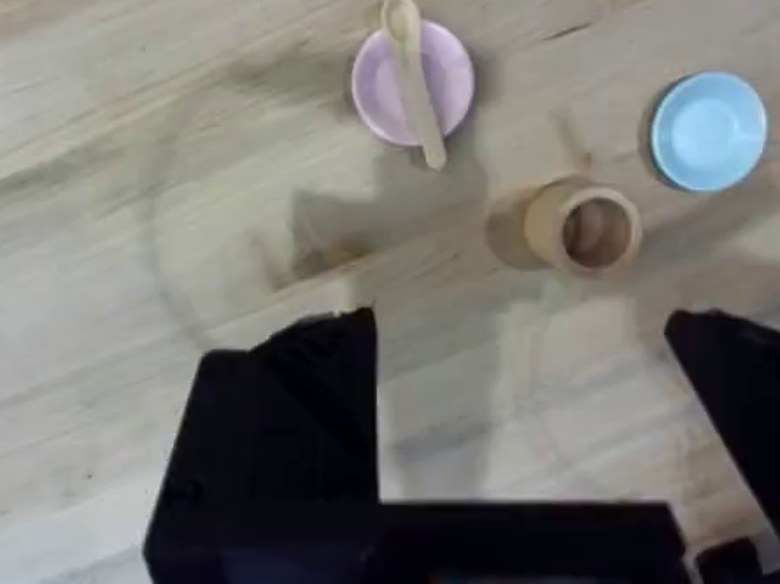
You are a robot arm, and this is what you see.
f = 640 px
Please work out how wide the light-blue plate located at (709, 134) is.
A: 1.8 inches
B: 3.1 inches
B: 3.1 inches
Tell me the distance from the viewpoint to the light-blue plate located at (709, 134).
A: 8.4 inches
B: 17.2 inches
B: 17.2 inches
